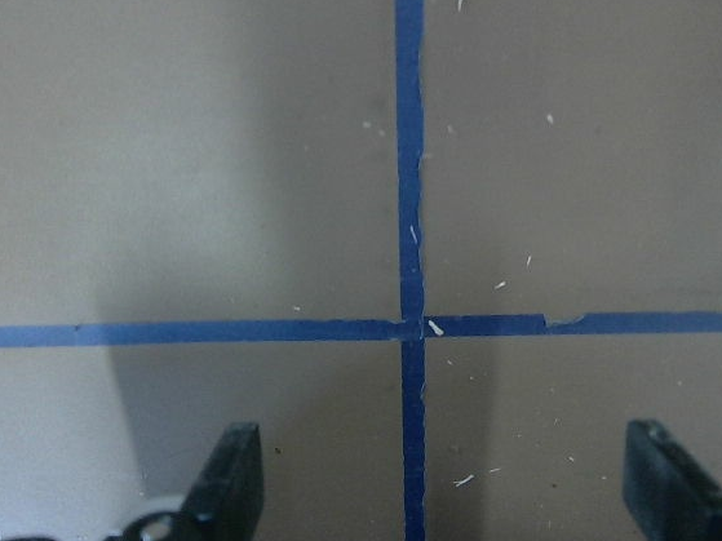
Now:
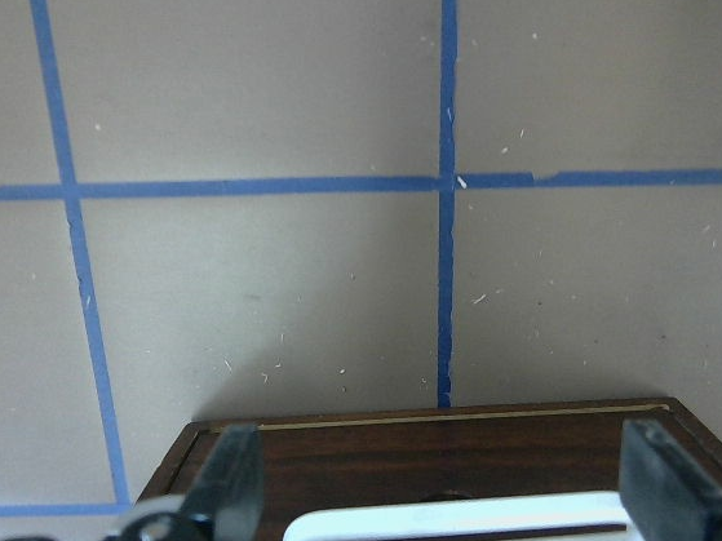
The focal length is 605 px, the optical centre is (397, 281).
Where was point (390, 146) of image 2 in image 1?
[323, 278]
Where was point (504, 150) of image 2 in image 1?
[500, 284]
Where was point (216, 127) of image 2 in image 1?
[53, 252]
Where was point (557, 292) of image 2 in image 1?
[578, 473]
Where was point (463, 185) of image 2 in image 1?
[437, 332]
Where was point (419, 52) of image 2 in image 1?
[362, 138]
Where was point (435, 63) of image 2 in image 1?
[389, 156]
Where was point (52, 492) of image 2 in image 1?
out of view
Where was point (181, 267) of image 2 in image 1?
[30, 439]
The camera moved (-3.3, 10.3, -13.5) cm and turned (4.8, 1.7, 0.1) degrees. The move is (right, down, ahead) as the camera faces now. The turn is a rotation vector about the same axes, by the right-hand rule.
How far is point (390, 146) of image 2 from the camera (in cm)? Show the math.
Same point in image 1: (323, 278)
Lens distortion: small
With the camera's turn undone = (323, 278) rotated by (-4.8, -1.7, -0.1) degrees = (304, 329)
Shift in y = 329 − 146 = 183 px
Pixels from centre = 329 − 281 = 48 px
Depth = (focal length × move down − pixels from centre × move ahead) ÷ shift = (605 × 10.3 − 48 × (-13.5)) ÷ 183 = (6231.5 − (-648)) ÷ 183 = 6879.5 ÷ 183 = 37.6 cm
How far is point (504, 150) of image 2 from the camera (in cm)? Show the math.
Same point in image 1: (500, 284)
Lens distortion: small
With the camera's turn undone = (500, 284) rotated by (-4.8, -1.7, -0.1) degrees = (482, 335)
Shift in y = 335 − 150 = 185 px
Pixels from centre = 335 − 281 = 54 px
Depth = (focal length × move down − pixels from centre × move ahead) ÷ shift = (605 × 10.3 − 54 × (-13.5)) ÷ 185 = (6231.5 − (-729)) ÷ 185 = 6960.5 ÷ 185 = 37.6 cm
